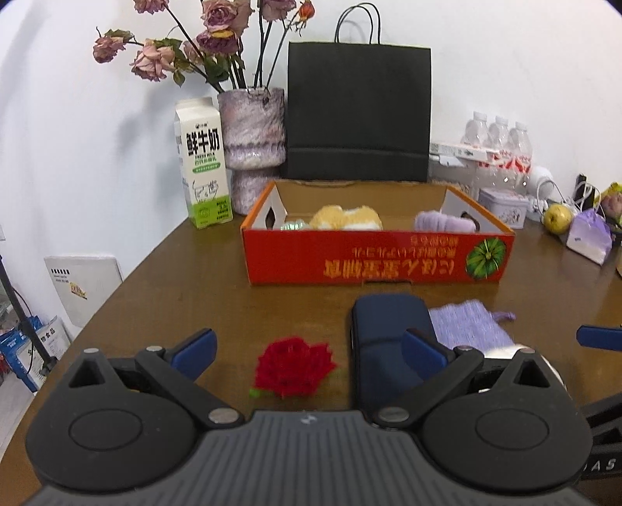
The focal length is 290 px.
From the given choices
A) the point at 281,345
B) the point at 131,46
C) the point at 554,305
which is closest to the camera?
the point at 281,345

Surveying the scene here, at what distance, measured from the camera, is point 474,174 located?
0.492m

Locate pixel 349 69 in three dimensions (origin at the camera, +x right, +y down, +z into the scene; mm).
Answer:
(69, -328, 421)

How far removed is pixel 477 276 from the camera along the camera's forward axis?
0.324 meters

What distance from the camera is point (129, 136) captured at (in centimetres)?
58.5

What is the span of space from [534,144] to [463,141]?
0.228 meters

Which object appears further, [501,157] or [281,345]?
[501,157]

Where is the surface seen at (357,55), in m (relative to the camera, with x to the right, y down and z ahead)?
(0.083, -0.353, 0.408)

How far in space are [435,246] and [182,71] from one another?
1.552 ft

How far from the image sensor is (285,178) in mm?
537

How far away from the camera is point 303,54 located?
1.360 feet

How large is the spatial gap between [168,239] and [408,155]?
1.490 ft

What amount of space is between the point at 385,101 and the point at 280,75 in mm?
245

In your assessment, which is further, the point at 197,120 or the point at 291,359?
the point at 197,120

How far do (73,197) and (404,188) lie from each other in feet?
3.032

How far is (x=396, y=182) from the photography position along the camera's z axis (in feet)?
1.629

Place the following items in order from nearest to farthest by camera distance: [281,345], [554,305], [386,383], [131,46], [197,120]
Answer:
1. [386,383]
2. [281,345]
3. [554,305]
4. [197,120]
5. [131,46]

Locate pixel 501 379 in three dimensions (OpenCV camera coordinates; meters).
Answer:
(0.057, 0.036, 0.067)

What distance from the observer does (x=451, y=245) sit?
30.3 cm

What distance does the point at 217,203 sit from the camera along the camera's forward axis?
50.8 centimetres

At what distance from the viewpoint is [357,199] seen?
0.516 m

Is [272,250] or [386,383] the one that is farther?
[272,250]

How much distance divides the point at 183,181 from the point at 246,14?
0.316m
